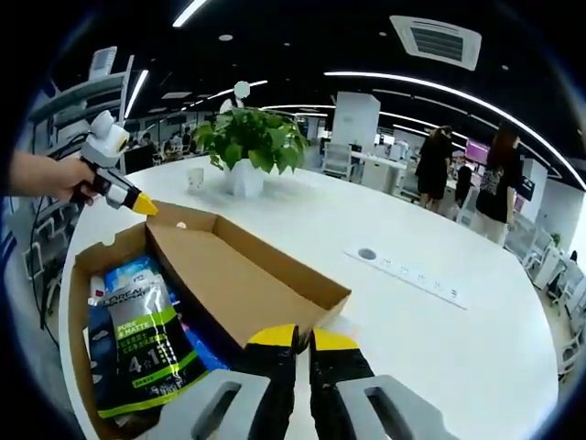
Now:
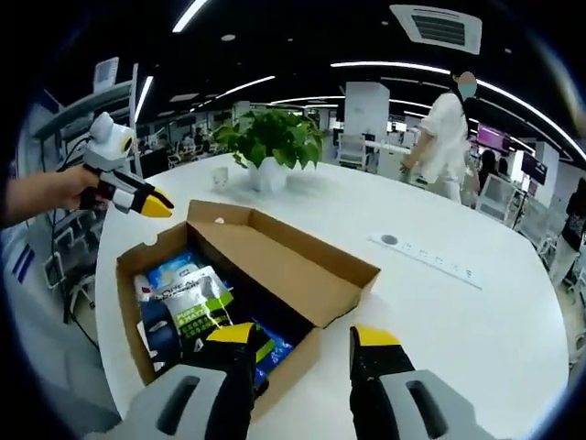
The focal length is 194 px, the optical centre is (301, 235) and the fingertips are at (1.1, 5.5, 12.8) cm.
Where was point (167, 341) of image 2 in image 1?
[106, 353]
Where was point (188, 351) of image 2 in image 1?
[124, 368]
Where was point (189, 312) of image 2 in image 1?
[129, 324]
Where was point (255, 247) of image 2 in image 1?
[212, 258]
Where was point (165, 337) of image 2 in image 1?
[105, 349]
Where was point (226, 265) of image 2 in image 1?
[174, 276]
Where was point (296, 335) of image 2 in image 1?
[236, 361]
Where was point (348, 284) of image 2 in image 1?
[312, 305]
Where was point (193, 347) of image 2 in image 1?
[129, 364]
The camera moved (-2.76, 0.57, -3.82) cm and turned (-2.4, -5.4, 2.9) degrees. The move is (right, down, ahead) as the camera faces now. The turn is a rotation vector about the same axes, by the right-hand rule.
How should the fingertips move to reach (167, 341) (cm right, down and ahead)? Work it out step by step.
Same point in image 1: (106, 353)
Lens distortion: too large to triangulate
Estimated depth: about 13.6 cm
Right of the camera: about -13.3 cm
Down from the camera: about 10.5 cm
Offset = (right, down, depth) - fingertips = (-13.3, 10.5, 13.6) - (1.1, 5.5, 12.8) = (-14.4, 5.0, 0.8) cm
Between the fingers? no
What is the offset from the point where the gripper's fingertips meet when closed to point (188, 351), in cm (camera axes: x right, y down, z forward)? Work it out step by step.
Same point in image 1: (124, 368)
Lens distortion: too large to triangulate
Estimated depth: about 13.3 cm
Right of the camera: about -10.5 cm
Down from the camera: about 10.8 cm
Offset = (right, down, depth) - fingertips = (-10.5, 10.8, 13.3) - (1.1, 5.5, 12.8) = (-11.6, 5.3, 0.5) cm
Between the fingers? no
